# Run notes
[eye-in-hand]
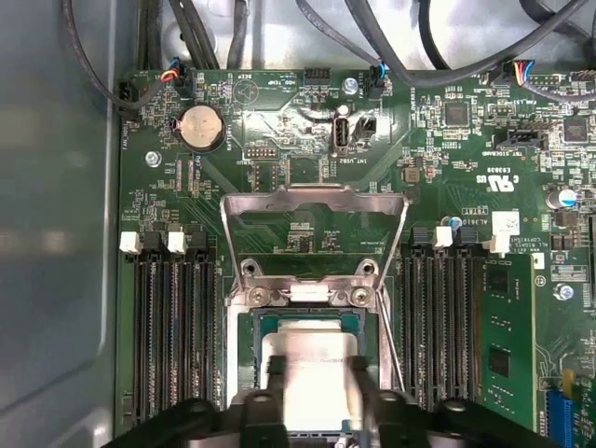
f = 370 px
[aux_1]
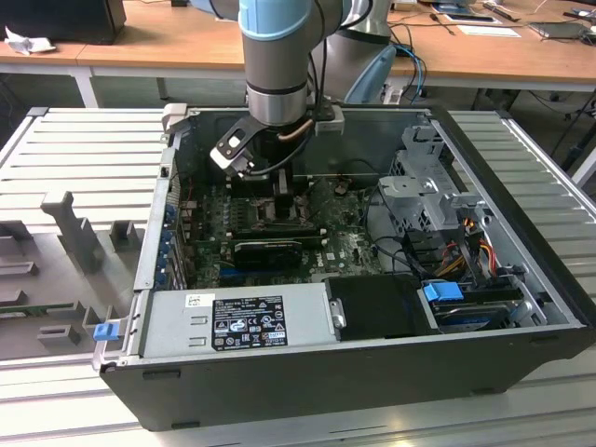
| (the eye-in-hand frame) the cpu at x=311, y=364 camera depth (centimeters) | 16 |
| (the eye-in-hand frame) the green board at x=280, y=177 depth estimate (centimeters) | 18 |
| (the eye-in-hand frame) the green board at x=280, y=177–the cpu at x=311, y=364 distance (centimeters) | 8 |
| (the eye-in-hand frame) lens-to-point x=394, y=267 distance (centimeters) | 17 |
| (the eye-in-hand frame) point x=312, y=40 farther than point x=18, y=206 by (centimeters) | 8 |
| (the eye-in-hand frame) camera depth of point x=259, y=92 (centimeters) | 18 |
